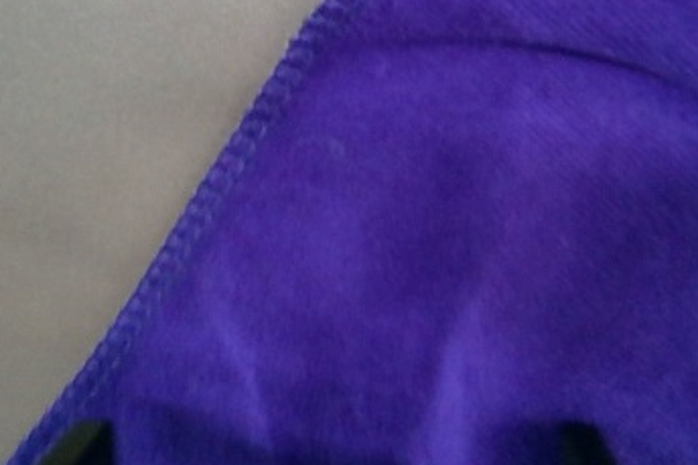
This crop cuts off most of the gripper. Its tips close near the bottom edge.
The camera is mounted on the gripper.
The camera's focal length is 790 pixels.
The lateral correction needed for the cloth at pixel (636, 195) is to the right.
